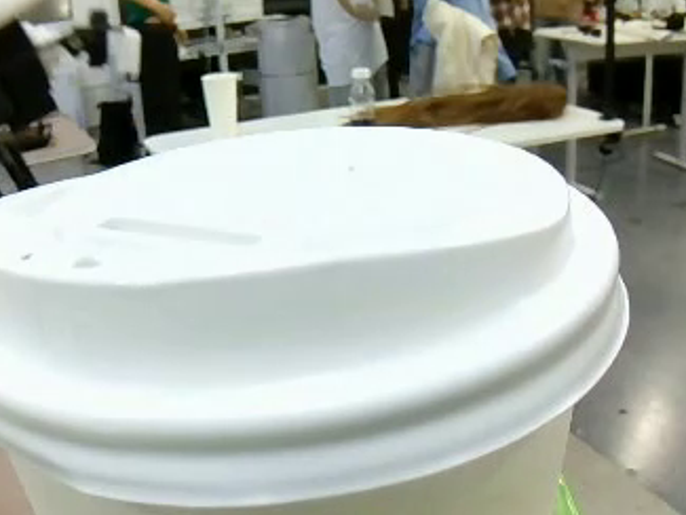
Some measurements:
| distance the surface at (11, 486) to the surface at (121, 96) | 489 centimetres |
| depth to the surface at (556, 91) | 210 centimetres |
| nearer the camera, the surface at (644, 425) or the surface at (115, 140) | the surface at (644, 425) |
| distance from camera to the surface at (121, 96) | 523 centimetres |
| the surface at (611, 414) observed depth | 231 centimetres |
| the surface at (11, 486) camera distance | 71 centimetres |
